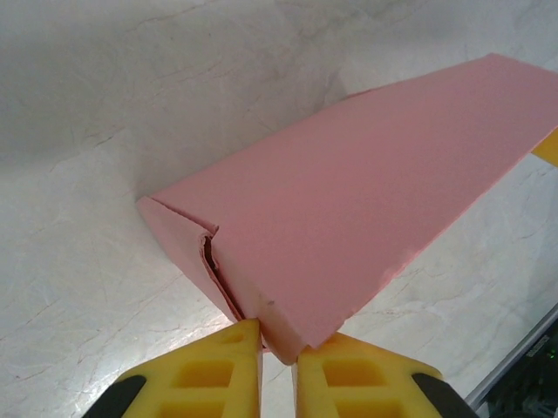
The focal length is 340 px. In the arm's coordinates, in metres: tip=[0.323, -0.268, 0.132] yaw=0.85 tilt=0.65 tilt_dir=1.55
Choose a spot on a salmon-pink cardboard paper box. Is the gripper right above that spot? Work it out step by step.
Salmon-pink cardboard paper box: at (293, 230)
Spot straight below the gripper: (182, 271)
Offset right in the picture ≈ 0.005 m
Offset up in the picture ≈ 0.029 m
Picture right, in the arm's axes = (cos(yaw), sin(yaw)) = (cos(0.85), sin(0.85)) = (0.660, 0.751)
Picture up, in the arm's axes = (-sin(yaw), cos(yaw)) = (-0.751, 0.660)
Move = offset right × picture right + offset up × picture up = 0.005 × (0.660, 0.751) + 0.029 × (-0.751, 0.660) = (-0.018, 0.023) m
New position = tip + move = (0.323, -0.268) + (-0.018, 0.023) = (0.305, -0.245) m
Length of the move = √((-0.018)² + 0.023²) = 0.029 m
Lined up (within 0.02 m)? 0.029 ≥ 0.02, so no
